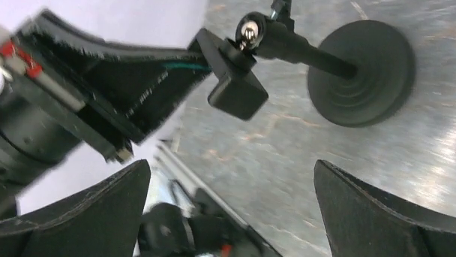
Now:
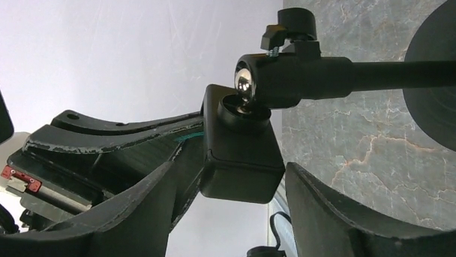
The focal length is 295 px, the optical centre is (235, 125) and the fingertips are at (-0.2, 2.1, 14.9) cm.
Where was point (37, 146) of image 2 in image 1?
[42, 34]
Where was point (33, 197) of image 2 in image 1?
[30, 82]
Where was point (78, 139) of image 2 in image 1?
[77, 39]
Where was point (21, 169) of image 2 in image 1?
[27, 50]
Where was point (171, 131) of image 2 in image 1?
[164, 56]
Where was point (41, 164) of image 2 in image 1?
[41, 53]
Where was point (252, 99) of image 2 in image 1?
[255, 45]
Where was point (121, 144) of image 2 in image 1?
[121, 56]
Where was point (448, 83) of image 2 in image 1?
[342, 75]
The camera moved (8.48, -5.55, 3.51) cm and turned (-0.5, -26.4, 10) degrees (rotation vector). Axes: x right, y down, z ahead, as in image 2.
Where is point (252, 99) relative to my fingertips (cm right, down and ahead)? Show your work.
In image 1: (255, 45)
Lens distortion: small
Corrected for the turn = (255, 45) rotated by (0.5, 26.4, -10) degrees = (389, 15)
Shift in x = 389 − 252 = 137 px
Pixels from centre = 389 − 235 = 154 px
Depth = (focal length × move right − pixels from centre × move ahead) ÷ shift = (295 × 8.48 − 154 × 3.51) ÷ 137 = (2501.6 − 540.54) ÷ 137 = 1961.06 ÷ 137 = 14.3 cm
Right of the camera = (x − centre x) × depth ÷ focal length = (252 − 235) × 14.3 ÷ 295 = 0.8 cm
Down from the camera = (y − centre y) × depth ÷ focal length = (99 − 125) × 14.3 ÷ 295 = -1.3 cm
From the fingertips = (right, down, depth) − fingertips = (0.8, -1.3, 14.3) − (-0.2, 2.1, 14.9) = (1.0, -3.4, -0.6) cm
Would the fingertips close on that exact spot? no
